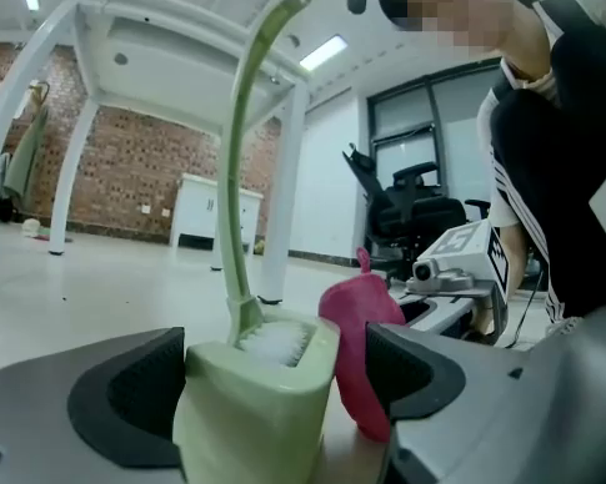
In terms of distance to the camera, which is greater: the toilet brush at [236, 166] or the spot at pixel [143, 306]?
The spot at pixel [143, 306] is more distant.

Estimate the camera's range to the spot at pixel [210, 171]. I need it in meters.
The camera is 2.267 m from the spot at pixel [210, 171].

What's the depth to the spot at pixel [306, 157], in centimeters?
303.3 cm or so.

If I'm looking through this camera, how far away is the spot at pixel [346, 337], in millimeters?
About 125 mm.

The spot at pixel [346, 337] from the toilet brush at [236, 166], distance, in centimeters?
14.2 cm or so.

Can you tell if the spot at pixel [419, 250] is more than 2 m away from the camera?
no

